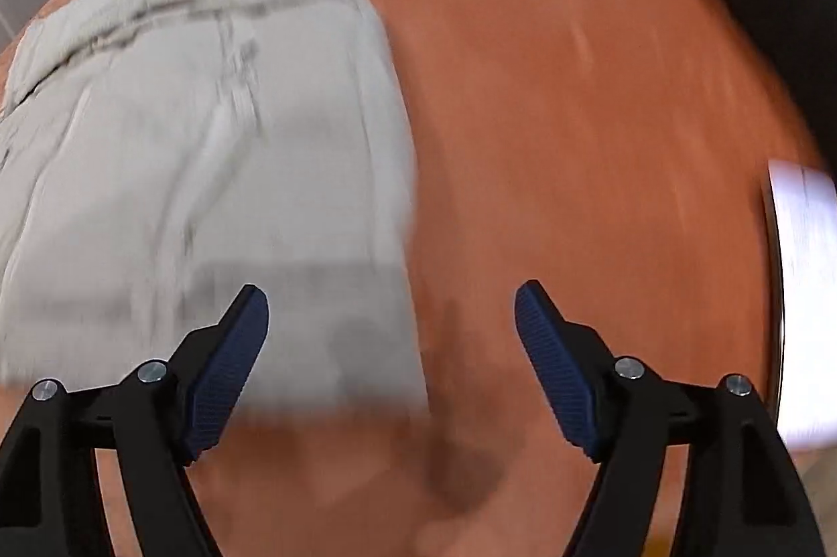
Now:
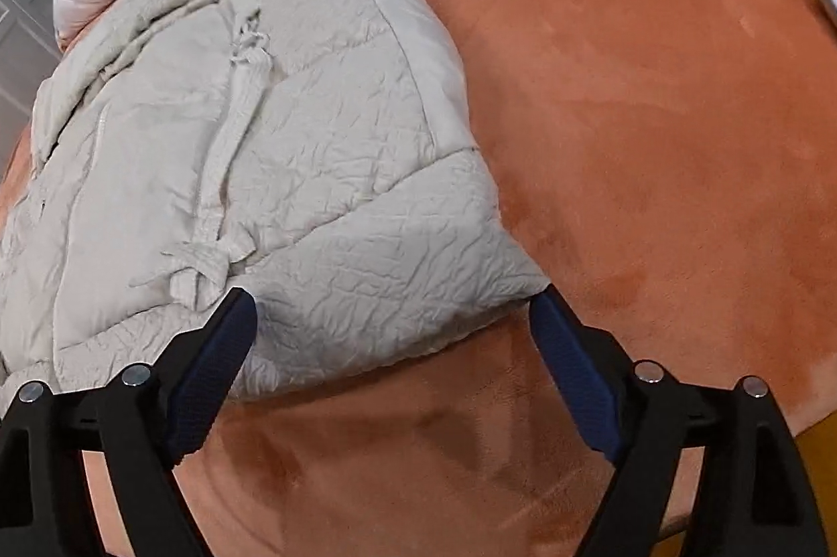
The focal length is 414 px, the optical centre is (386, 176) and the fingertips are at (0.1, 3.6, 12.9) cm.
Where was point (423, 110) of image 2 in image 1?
[369, 218]
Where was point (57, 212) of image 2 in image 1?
[22, 174]
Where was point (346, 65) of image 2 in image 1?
[317, 146]
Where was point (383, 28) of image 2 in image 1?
[358, 122]
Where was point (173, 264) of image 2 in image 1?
[133, 278]
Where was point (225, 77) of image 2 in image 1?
[209, 107]
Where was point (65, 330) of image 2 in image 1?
[15, 296]
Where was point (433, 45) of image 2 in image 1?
[395, 160]
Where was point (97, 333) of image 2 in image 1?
[49, 313]
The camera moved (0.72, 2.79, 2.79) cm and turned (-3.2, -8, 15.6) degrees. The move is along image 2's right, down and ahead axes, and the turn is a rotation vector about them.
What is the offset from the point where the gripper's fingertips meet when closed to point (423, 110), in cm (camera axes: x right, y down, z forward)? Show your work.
Match in image 1: (369, 218)
Lens distortion: small
Corrected for the turn = (369, 218) rotated by (3.2, 8, -15.6) degrees = (435, 190)
Parallax in y = 190 - 110 = 80 px
Pixels from centre = 190 - 176 = 14 px
Depth = (focal length · move down - pixels from centre · move ahead) / parallax = (414 · 2.79 - 14 · 2.79) / 80 = (1155.06 - 39.06) / 80 = 1116 / 80 = 13.9 cm
Right of the camera = (x - centre x) · depth / focal length = (423 - 386) · 13.9 / 414 = 1.2 cm
Down from the camera = (y - centre y) · depth / focal length = (110 - 176) · 13.9 / 414 = -2.2 cm
Offset = (right, down, depth) - fingertips = (1.2, -2.2, 13.9) - (0.1, 3.6, 12.9) = (1.1, -5.8, 1.0) cm
Between the fingers? no
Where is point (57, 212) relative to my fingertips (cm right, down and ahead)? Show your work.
Match in image 1: (22, 174)
Lens distortion: too large to triangulate
Depth by eye ≈ 22.9 cm
Right of the camera ≈ -24.0 cm
Down from the camera ≈ 2.6 cm
Offset = (right, down, depth) - fingertips = (-24.0, 2.6, 22.9) - (0.1, 3.6, 12.9) = (-24.1, -1.0, 10.0) cm
Between the fingers? no
